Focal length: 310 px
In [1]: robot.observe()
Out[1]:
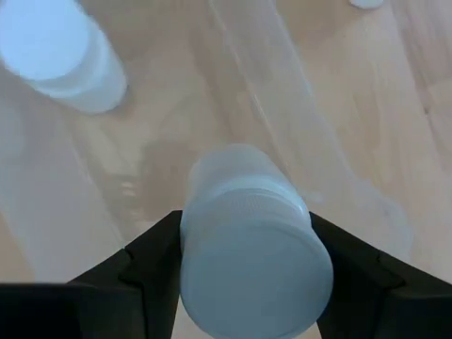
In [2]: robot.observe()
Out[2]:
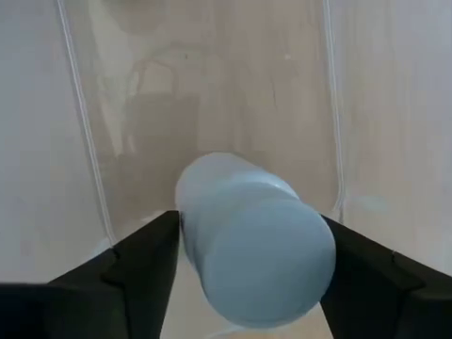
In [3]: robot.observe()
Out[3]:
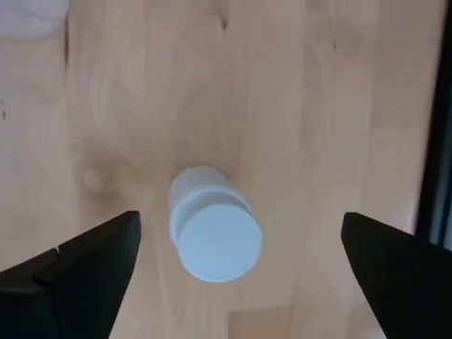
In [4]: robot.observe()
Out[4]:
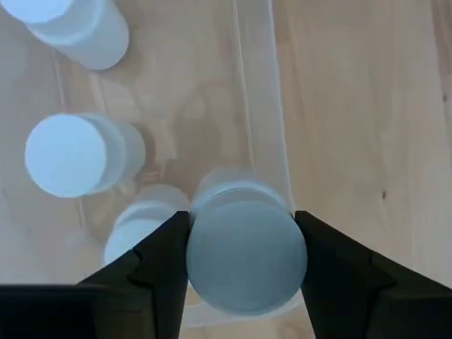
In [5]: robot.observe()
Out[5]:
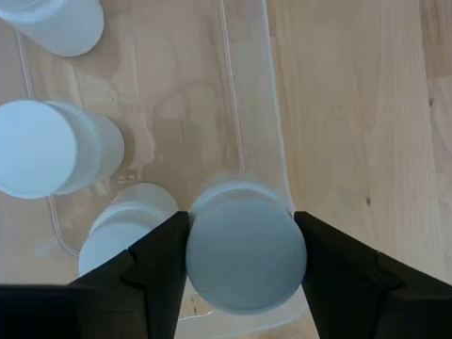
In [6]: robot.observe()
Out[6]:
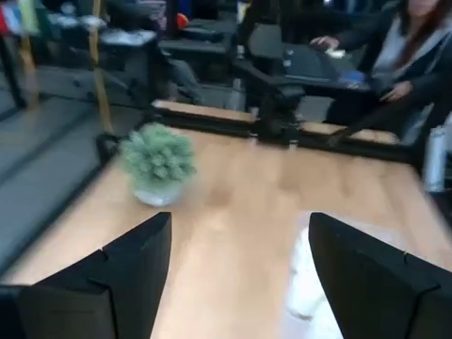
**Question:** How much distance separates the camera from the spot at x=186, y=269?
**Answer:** roughly 19.4 inches

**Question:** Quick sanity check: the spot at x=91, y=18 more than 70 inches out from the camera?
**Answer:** yep

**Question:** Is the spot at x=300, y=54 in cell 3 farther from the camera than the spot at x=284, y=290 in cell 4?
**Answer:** yep

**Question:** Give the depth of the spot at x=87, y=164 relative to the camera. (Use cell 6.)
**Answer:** roughly 92.8 inches

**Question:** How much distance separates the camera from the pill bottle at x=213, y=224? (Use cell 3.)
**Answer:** roughly 5.4 inches

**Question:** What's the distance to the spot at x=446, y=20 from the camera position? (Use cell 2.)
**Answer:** roughly 6.9 inches

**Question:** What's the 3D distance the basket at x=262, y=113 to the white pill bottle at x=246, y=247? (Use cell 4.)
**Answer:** roughly 5.5 inches

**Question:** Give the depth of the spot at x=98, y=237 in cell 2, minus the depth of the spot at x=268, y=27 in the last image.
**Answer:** -29.0 inches

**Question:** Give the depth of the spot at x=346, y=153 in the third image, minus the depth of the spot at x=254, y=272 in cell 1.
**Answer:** 5.9 inches

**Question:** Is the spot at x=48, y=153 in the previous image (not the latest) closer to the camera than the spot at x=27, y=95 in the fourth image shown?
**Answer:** yep

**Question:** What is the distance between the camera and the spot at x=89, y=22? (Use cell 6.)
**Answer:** roughly 95.5 inches

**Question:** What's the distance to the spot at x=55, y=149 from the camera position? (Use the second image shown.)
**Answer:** roughly 5.4 inches

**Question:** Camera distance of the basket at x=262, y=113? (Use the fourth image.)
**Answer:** roughly 8.5 inches

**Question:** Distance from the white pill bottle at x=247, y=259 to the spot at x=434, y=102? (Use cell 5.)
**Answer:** roughly 8.2 inches

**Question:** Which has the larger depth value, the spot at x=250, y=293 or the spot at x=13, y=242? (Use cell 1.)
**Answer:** the spot at x=13, y=242

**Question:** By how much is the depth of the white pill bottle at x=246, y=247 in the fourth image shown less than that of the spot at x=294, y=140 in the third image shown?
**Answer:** 4.7 inches

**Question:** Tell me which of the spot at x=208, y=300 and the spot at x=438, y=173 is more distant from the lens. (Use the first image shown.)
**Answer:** the spot at x=438, y=173

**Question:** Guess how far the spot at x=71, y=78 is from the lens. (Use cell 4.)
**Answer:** roughly 7.9 inches

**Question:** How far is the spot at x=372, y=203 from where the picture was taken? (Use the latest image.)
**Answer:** roughly 26.9 inches

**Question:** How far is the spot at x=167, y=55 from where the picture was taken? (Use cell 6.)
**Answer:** roughly 47.9 inches

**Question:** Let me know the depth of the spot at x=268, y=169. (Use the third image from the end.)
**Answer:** roughly 8.6 inches

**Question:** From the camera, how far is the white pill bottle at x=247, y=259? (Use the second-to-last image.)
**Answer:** roughly 3.5 inches

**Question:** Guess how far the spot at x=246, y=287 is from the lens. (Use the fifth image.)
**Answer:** roughly 3.5 inches

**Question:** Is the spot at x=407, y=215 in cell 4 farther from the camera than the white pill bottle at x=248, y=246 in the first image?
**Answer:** yep

